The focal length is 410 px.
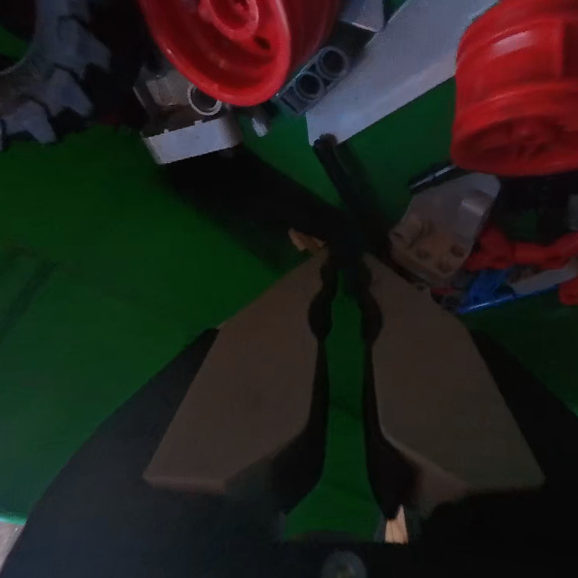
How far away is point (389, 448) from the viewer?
0.221ft

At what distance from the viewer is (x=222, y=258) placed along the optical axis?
0.446 ft

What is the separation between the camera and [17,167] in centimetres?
10.7

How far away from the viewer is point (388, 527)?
15.0 cm

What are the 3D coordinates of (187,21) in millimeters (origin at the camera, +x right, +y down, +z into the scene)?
(-18, -51, 83)

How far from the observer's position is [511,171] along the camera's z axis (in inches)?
3.37

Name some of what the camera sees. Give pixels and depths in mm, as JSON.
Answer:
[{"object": "thin black axle", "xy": [340, 184], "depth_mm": 117}, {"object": "green bin", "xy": [18, 278], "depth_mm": 103}]

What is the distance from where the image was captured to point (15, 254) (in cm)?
10.3

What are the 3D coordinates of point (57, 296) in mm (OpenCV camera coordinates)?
(-53, 2, 107)

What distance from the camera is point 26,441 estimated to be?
97 mm

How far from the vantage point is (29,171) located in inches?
4.26

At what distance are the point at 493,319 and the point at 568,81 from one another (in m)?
0.107

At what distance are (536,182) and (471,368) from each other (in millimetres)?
55
